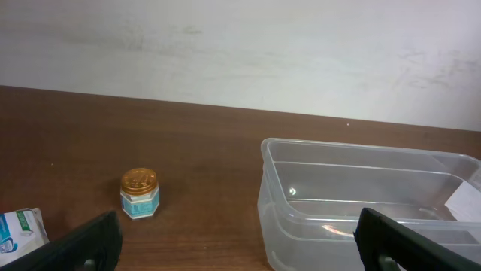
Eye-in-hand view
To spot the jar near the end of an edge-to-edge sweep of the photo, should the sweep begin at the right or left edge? right
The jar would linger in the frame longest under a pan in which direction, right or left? left
